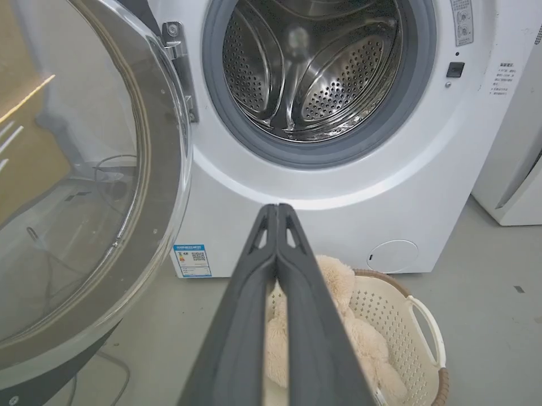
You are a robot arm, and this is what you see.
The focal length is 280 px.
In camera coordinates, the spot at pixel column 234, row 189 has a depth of 19.9 inches.
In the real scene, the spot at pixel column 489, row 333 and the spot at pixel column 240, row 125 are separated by 25.7 inches, point to point.
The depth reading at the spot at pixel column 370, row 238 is 22.5 inches.
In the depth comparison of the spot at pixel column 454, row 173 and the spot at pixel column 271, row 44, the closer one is the spot at pixel column 454, row 173.
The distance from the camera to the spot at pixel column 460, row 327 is 22.0 inches.
